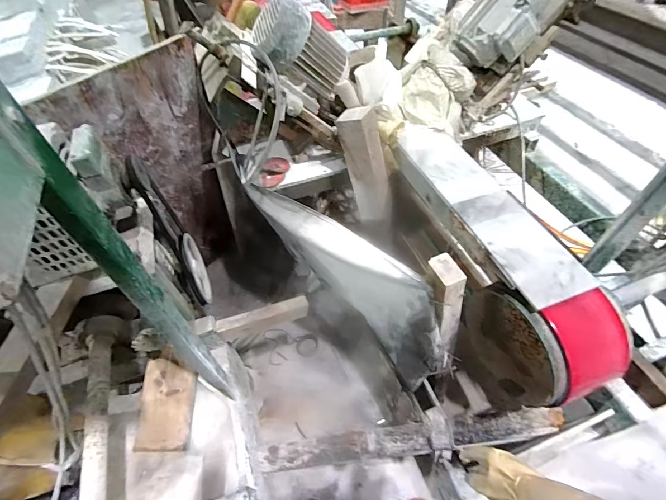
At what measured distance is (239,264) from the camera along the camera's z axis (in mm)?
1706

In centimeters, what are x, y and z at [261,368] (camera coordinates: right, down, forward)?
(-28.5, 47.1, 136.9)

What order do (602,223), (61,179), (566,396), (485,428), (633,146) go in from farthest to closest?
(633,146) → (602,223) → (485,428) → (566,396) → (61,179)

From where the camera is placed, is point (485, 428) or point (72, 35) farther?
point (72, 35)

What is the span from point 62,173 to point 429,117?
36.23 inches

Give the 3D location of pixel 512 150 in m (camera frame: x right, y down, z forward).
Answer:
(0.742, -0.413, 1.431)

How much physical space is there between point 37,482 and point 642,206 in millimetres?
1753

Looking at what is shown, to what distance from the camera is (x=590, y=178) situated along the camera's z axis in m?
2.073

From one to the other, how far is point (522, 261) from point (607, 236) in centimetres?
51.6

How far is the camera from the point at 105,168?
669 mm

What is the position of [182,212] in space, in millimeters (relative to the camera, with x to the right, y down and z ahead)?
(-582, -146, 1340)

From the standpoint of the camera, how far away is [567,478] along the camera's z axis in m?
1.140

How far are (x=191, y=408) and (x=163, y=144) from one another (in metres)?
0.803

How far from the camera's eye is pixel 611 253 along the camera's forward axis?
1.027m

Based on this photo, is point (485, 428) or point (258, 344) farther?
point (258, 344)

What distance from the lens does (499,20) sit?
0.914m

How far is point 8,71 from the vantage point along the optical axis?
106.7 cm

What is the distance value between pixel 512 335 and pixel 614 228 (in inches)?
19.11

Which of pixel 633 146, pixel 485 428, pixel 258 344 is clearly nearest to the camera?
pixel 485 428

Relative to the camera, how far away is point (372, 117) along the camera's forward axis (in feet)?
2.861

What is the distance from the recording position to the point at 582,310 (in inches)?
25.94

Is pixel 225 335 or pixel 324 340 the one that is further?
pixel 324 340

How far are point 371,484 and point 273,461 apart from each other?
0.395 m
